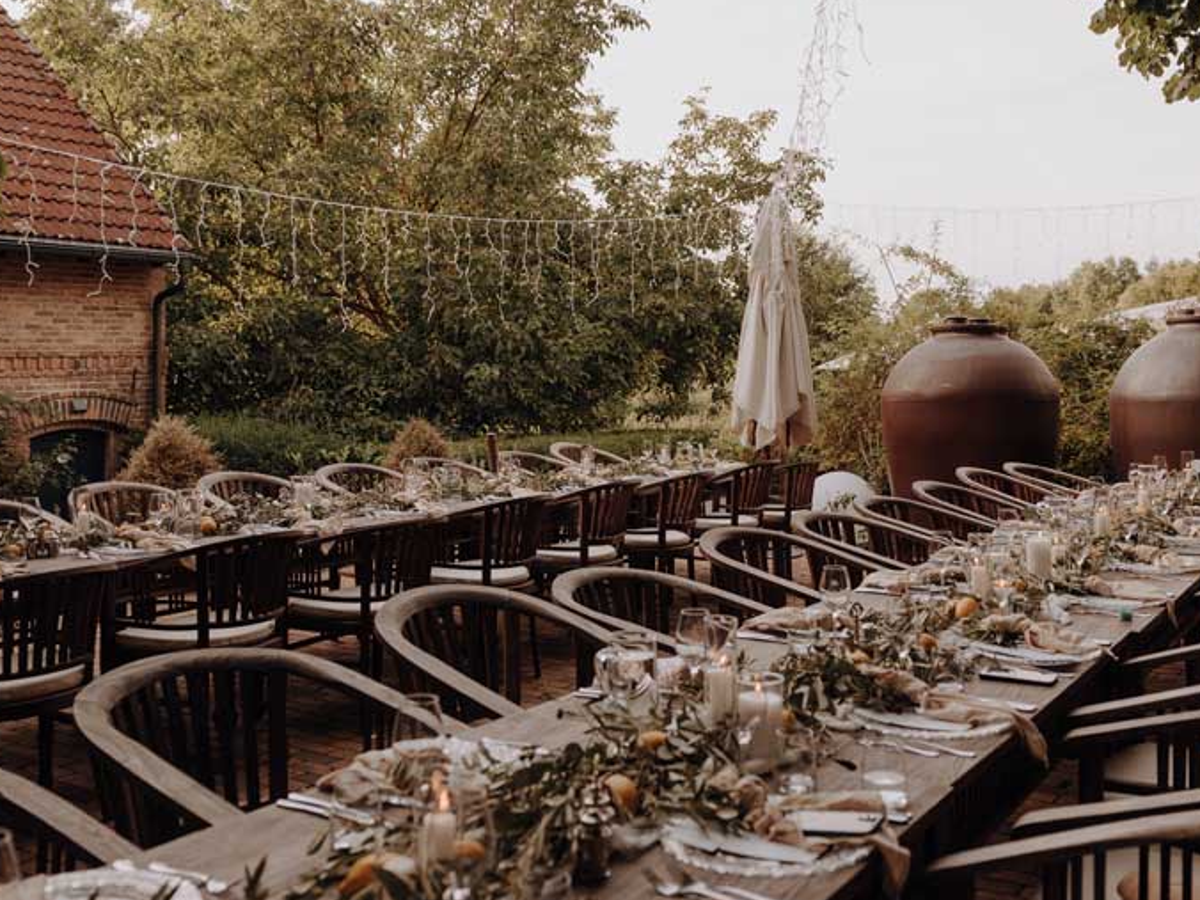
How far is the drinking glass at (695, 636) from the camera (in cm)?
249.4
